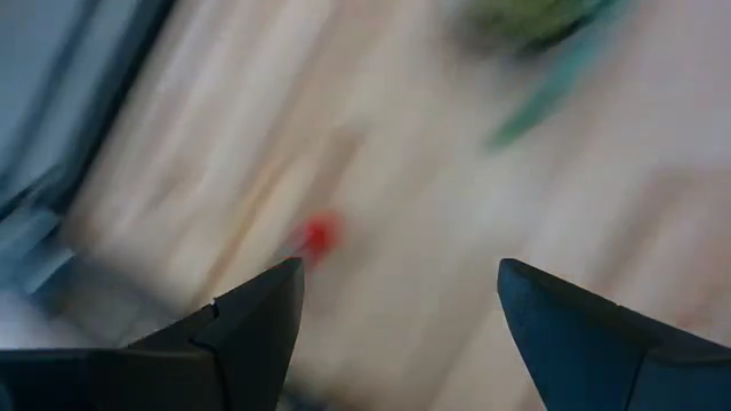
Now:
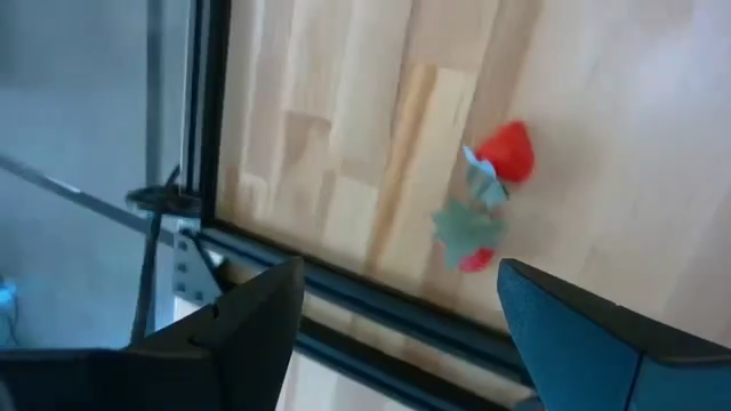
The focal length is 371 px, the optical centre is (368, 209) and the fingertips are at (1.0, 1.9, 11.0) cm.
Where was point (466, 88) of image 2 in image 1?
[308, 176]
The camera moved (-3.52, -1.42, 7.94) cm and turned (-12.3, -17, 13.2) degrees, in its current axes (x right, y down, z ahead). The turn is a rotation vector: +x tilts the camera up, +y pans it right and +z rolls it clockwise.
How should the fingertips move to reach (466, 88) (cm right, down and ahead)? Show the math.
Same point in image 1: (308, 176)
Lens distortion: small
With the camera's turn undone = (308, 176) rotated by (12.3, 17, -13.2) degrees = (402, 96)
Disparity in x = 402 - 466 = -64 px
Pixels from centre = 402 - 368 = 34 px
Depth = (focal length · move right - pixels from centre · move ahead) / disparity = (371 · (-3.52) - 34 · 7.94) / (-64) = (-1305.92 - 269.96) / (-64) = -1575.88 / (-64) = 24.6 cm
Right of the camera = (x - centre x) · depth / focal length = (466 - 368) · 24.6 / 371 = 6.5 cm
Down from the camera = (y - centre y) · depth / focal length = (88 - 209) · 24.6 / 371 = -8.0 cm
Offset = (right, down, depth) - fingertips = (6.5, -8.0, 24.6) - (1.0, 1.9, 11.0) = (5.5, -9.9, 13.6) cm
If I closed now, would that point be between the fingertips? no
